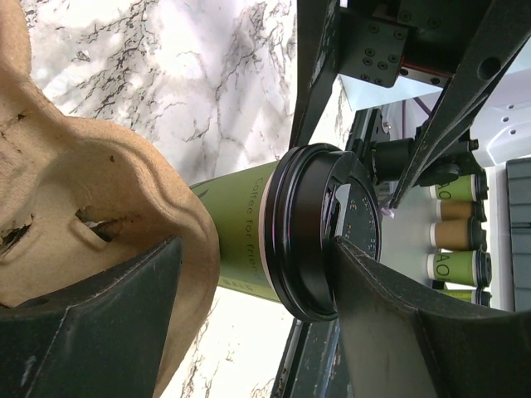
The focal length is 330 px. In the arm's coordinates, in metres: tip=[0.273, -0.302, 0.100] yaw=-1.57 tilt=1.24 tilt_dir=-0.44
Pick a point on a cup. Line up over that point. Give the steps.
Cup: pixel (236, 236)
Spot straight below the gripper: (253, 243)
Offset right in the image ≈ -0.006 m
Offset up in the image ≈ 0.004 m
Image right, in the arm's axes = (cos(yaw), sin(yaw)) = (cos(-1.57), sin(-1.57)) = (0.001, -1.000)
Image up, in the arm's axes = (-sin(yaw), cos(yaw)) = (1.000, 0.001)
Move = offset right * image right + offset up * image up = -0.006 * (0.001, -1.000) + 0.004 * (1.000, 0.001) = (0.004, 0.006) m
New position = tip + move = (0.273, -0.302) + (0.004, 0.006) = (0.277, -0.296) m
Length of the move = sqrt(0.004^2 + 0.006^2) = 0.007 m
Lined up before moving (within 0.02 m)? 0.007 < 0.02, so yes
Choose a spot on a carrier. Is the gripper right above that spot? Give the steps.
Carrier: pixel (91, 215)
Spot straight below the gripper: (253, 243)
Offset right in the image ≈ -0.049 m
Offset up in the image ≈ 0.013 m
Image right, in the arm's axes = (cos(yaw), sin(yaw)) = (cos(-1.57), sin(-1.57)) = (0.001, -1.000)
Image up, in the arm's axes = (-sin(yaw), cos(yaw)) = (1.000, 0.001)
Move = offset right * image right + offset up * image up = -0.049 * (0.001, -1.000) + 0.013 * (1.000, 0.001) = (0.013, 0.049) m
New position = tip + move = (0.273, -0.302) + (0.013, 0.049) = (0.286, -0.253) m
Length of the move = sqrt(0.013^2 + 0.049^2) = 0.051 m
Lined up (within 0.02 m)? 0.051 >= 0.02, so no
